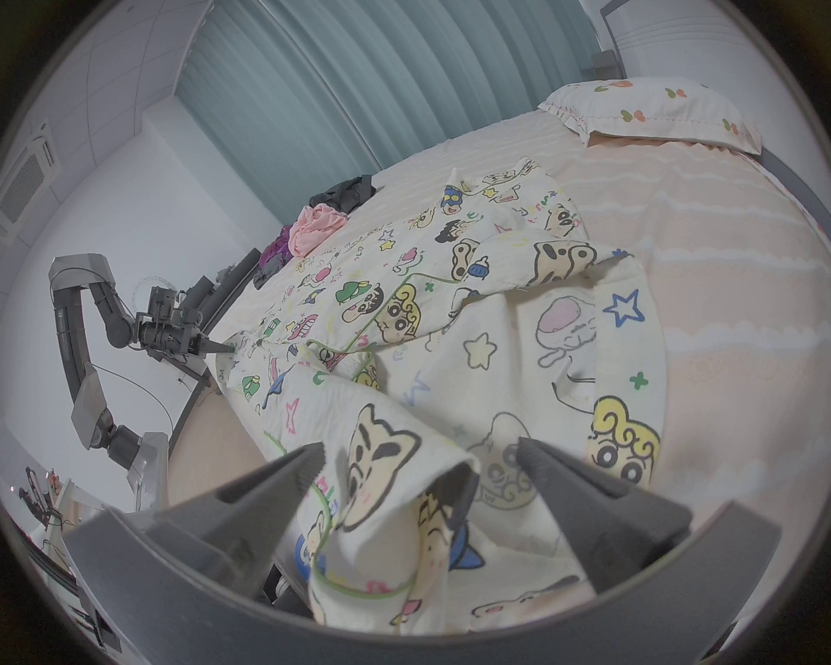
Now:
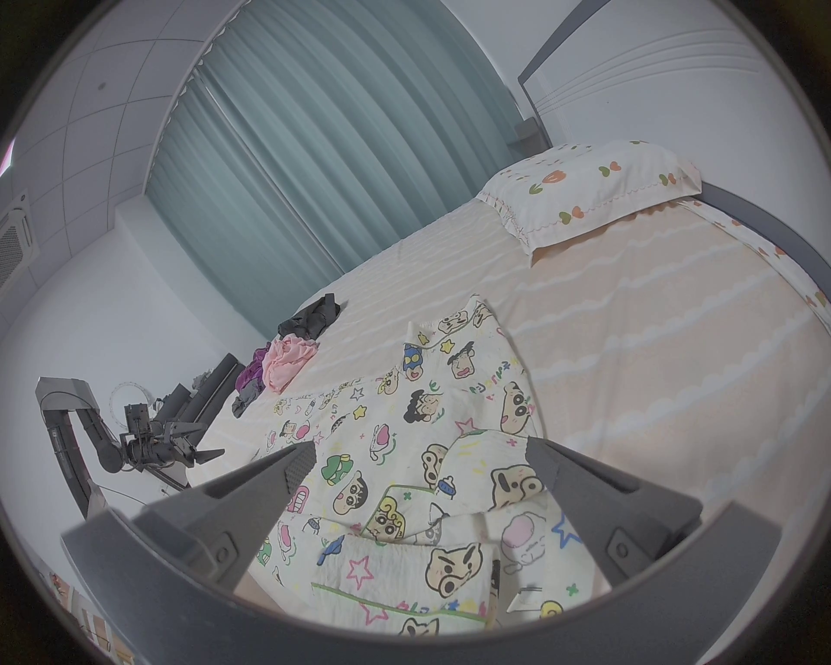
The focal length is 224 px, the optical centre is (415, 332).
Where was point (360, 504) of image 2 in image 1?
[372, 309]
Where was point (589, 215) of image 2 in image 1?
[650, 122]
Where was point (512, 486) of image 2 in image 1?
[559, 253]
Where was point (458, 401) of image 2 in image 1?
[499, 212]
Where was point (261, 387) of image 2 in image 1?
[285, 260]
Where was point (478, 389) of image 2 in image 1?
[521, 212]
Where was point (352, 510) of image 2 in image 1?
[361, 315]
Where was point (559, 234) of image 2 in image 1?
[619, 128]
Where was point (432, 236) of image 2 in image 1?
[484, 134]
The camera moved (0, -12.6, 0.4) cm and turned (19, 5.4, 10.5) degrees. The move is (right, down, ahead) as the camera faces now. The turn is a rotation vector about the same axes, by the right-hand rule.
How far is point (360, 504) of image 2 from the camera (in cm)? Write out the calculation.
Match in image 1: (372, 309)
Lens distortion: too large to triangulate
Depth by eye ≈ 19.9 cm
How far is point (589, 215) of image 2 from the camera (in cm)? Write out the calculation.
Match in image 1: (650, 122)
Lens distortion: too large to triangulate
Depth by eye ≈ 28.9 cm
